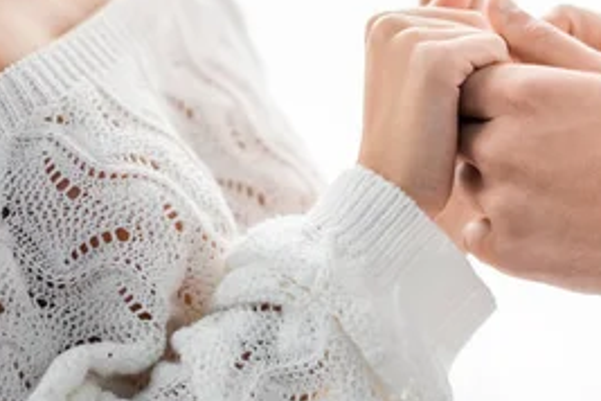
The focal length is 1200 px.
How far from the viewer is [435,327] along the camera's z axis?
0.93 metres

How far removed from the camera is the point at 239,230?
1156mm

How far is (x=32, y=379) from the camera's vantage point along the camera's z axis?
91 centimetres

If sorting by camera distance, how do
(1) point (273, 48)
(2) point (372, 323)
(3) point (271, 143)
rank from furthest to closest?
(1) point (273, 48), (3) point (271, 143), (2) point (372, 323)

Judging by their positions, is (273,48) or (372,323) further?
(273,48)

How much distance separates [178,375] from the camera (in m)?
0.91

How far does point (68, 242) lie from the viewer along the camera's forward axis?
0.94 metres

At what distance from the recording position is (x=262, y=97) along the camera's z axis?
130 centimetres

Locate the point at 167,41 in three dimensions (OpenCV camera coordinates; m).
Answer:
(-0.14, -0.16, 1.22)

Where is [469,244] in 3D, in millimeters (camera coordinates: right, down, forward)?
(148, 38, 1048)

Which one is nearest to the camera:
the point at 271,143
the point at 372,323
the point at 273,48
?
the point at 372,323

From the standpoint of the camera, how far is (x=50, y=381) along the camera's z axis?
2.87 feet

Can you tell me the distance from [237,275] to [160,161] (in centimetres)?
13

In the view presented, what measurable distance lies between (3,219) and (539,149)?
0.42 m

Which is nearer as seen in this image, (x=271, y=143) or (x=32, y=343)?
(x=32, y=343)

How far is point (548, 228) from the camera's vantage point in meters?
0.94

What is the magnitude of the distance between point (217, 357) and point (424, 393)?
0.15 meters

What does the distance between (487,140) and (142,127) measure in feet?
0.97

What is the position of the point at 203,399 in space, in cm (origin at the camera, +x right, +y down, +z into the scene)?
(-7, 14, 87)

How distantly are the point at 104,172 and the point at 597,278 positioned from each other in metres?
0.40

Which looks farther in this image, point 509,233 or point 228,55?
point 228,55

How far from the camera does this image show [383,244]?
91 cm

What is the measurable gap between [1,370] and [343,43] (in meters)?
1.07
